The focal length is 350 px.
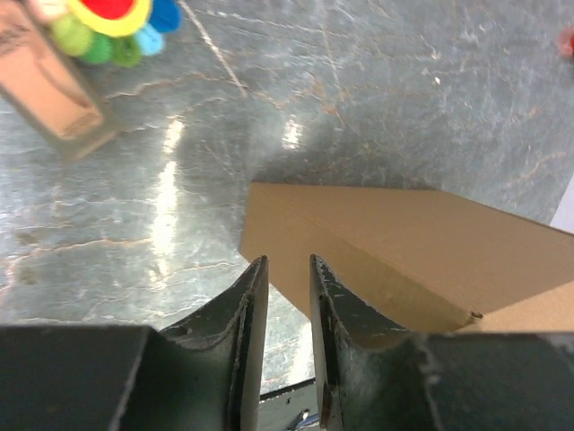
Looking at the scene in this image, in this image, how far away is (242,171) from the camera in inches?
10.29

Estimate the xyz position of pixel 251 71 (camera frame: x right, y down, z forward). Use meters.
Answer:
(-0.027, -0.098, 0.236)

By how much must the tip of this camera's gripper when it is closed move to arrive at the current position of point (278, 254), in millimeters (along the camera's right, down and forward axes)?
(-8, 7, 92)

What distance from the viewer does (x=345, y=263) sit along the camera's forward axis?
0.19 metres

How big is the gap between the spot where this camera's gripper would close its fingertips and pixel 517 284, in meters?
0.11

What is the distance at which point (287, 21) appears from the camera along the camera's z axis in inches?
9.35

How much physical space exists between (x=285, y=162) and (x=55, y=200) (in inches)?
6.18

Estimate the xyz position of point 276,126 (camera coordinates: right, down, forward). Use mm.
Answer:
(-12, -68, 263)

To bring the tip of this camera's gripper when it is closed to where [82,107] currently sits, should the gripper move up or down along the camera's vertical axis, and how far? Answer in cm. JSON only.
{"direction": "up", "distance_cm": 7.1}

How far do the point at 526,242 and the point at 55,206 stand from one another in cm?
30.3

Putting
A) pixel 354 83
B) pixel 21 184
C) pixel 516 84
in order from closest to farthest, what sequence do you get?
pixel 21 184 → pixel 354 83 → pixel 516 84

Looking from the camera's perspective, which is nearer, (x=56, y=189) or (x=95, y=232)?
(x=56, y=189)

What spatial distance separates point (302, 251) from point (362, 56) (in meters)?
0.17

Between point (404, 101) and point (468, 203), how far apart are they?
0.12m

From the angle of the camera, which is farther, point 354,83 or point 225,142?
point 354,83

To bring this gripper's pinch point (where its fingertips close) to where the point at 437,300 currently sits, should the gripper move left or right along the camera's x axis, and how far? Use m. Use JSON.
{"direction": "right", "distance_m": 0.062}

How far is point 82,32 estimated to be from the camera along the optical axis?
0.17 m

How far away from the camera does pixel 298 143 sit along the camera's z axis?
0.28 m

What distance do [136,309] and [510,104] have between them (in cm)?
47.7

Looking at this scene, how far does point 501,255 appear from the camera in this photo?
205mm

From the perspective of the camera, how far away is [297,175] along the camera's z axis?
29.1cm

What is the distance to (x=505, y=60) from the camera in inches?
15.62

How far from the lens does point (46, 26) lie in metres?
0.16

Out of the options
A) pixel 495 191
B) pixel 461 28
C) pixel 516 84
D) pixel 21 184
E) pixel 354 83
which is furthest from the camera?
pixel 495 191

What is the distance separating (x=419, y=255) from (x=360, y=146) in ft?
0.52

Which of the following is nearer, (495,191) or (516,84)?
(516,84)

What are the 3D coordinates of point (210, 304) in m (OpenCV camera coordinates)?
(-0.021, 0.023, 0.091)
